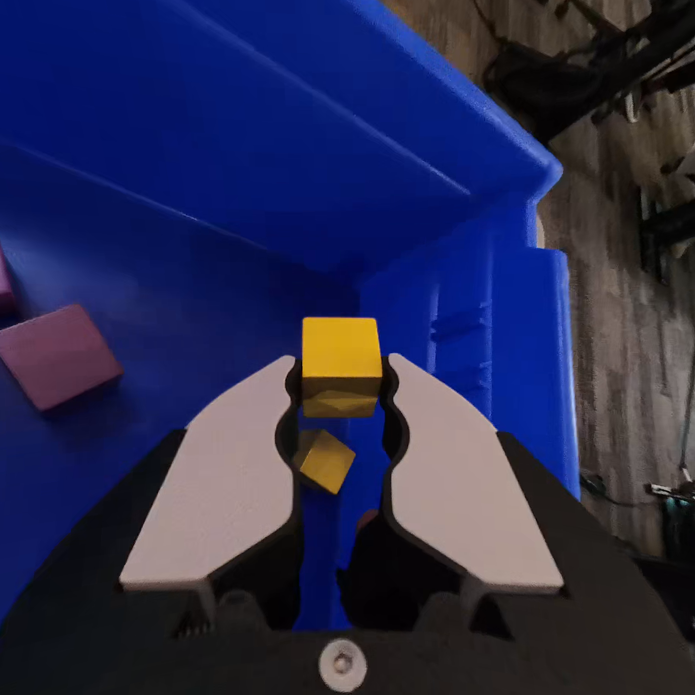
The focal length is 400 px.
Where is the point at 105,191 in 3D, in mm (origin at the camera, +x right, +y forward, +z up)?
(-93, 160, 58)

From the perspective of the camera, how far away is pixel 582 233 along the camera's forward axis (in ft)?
6.713

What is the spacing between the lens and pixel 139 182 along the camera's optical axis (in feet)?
0.529

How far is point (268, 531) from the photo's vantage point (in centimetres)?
6.6

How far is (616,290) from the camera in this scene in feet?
6.994

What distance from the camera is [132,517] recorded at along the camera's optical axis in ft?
0.226

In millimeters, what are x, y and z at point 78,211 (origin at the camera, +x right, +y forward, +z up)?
(-99, 152, 48)

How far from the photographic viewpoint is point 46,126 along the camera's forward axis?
0.468 feet

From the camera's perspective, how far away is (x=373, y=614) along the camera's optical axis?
0.472 feet

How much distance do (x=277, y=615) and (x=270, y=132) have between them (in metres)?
0.177

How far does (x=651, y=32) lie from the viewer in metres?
2.271

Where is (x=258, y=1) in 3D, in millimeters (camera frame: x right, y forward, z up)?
(-22, 107, 83)

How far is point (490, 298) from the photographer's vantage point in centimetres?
14.9

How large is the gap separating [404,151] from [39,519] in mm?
168

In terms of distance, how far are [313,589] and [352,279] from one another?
147mm
